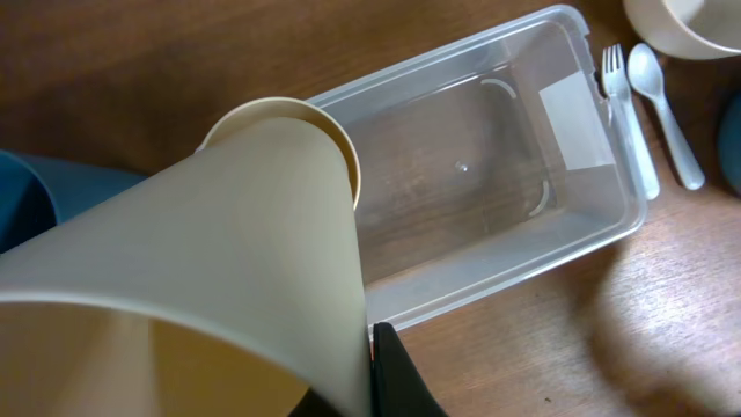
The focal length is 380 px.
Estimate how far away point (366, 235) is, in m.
0.383
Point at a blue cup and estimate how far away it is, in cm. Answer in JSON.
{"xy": [52, 189], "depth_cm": 21.0}
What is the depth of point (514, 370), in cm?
39.7
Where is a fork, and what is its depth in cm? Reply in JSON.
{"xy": [616, 86], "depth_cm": 37.8}
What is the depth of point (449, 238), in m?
0.387
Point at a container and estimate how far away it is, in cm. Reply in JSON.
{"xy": [500, 195], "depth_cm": 38.6}
